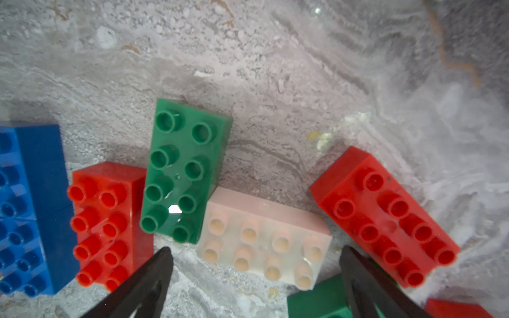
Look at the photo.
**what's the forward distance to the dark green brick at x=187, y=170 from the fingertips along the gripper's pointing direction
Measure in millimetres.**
7 mm along the approach axis.

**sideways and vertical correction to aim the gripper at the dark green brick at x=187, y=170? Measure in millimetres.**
Approximately 31 mm left and 46 mm up.

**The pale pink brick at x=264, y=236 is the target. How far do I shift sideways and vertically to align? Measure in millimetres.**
4 mm right and 15 mm up, then it's aligned.

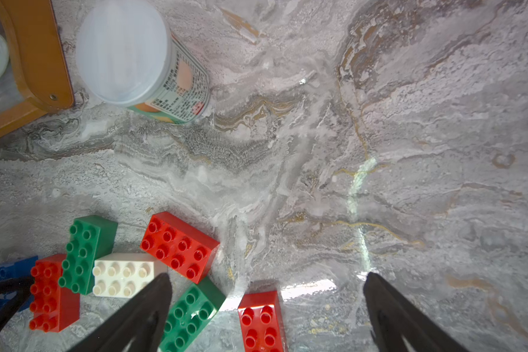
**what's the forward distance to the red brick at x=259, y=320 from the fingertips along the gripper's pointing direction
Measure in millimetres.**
33 mm along the approach axis.

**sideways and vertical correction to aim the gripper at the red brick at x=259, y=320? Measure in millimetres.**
Approximately 6 mm left and 87 mm down.

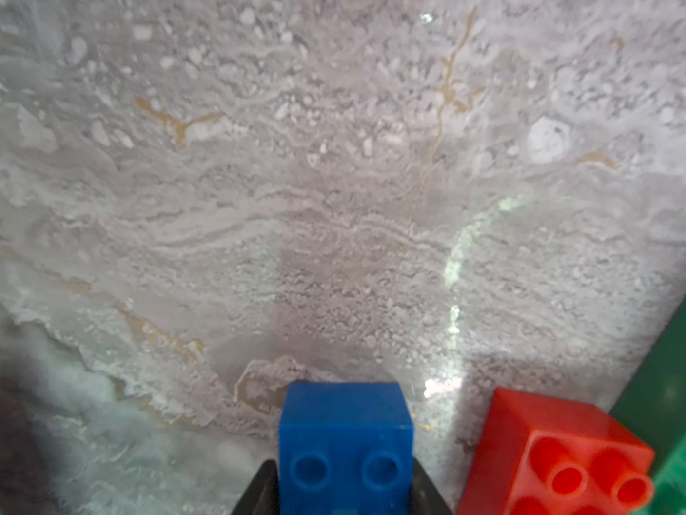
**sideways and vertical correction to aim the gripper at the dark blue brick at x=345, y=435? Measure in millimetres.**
Approximately 1 mm right and 25 mm up.

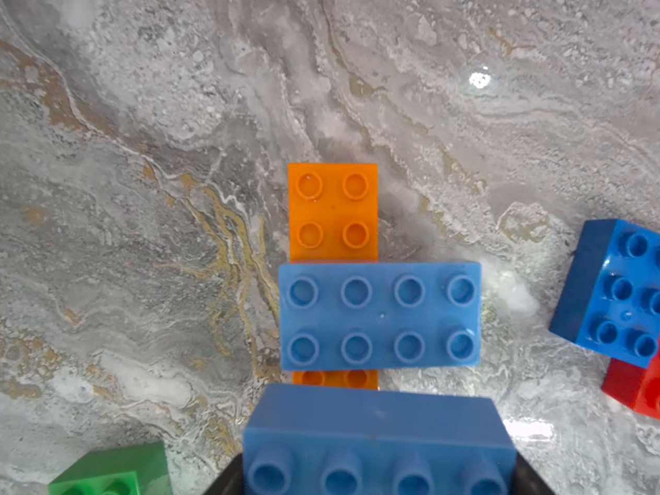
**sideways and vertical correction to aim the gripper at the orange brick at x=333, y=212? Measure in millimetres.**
Approximately 15 mm left and 48 mm up.

